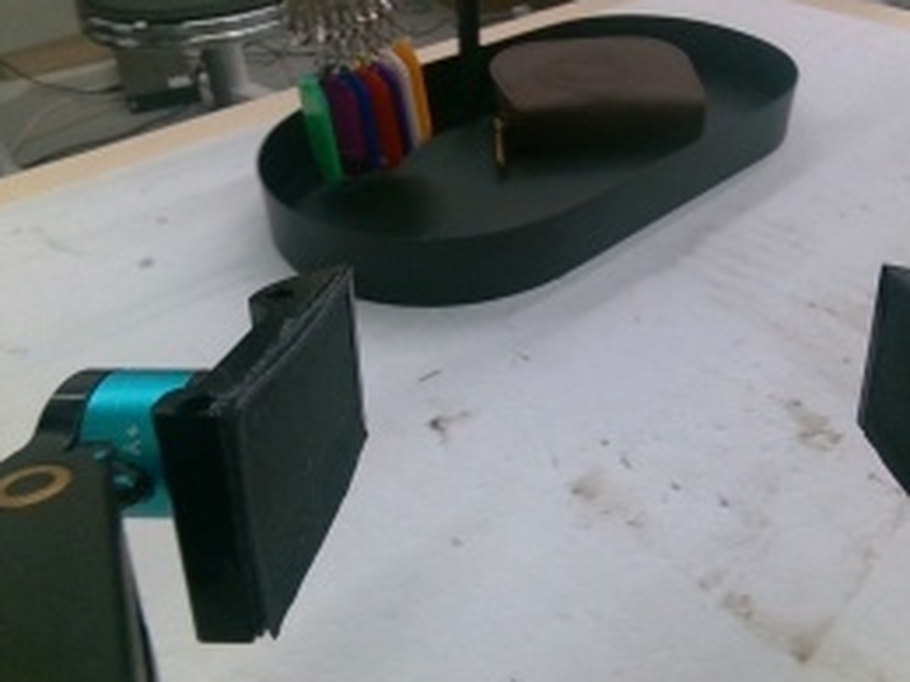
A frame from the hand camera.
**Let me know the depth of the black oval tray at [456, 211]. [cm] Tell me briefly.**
The black oval tray at [456, 211] is at a depth of 33.9 centimeters.

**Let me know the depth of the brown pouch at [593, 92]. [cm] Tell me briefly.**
The brown pouch at [593, 92] is at a depth of 37.7 centimeters.

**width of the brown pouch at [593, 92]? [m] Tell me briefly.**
The real-world width of the brown pouch at [593, 92] is close to 0.103 meters.

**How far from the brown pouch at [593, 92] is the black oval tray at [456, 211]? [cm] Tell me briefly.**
From the black oval tray at [456, 211] to the brown pouch at [593, 92] it is 9.7 centimeters.

